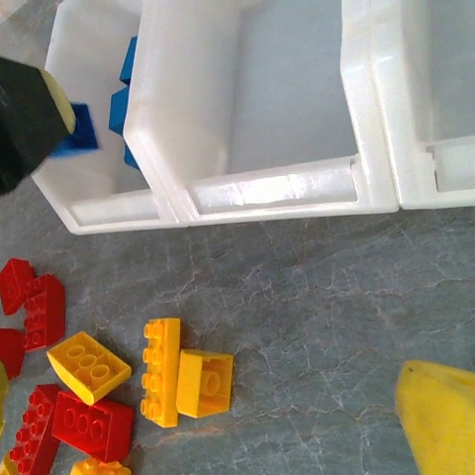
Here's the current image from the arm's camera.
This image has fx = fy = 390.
Is it the yellow lego at [92, 371] or the yellow brick at [204, 385] that's farther from the camera?
[A] the yellow brick
[B] the yellow lego
-> B
Would the yellow lego at [92, 371] go between two walls 3 in apart?
[A] No
[B] Yes
-> B
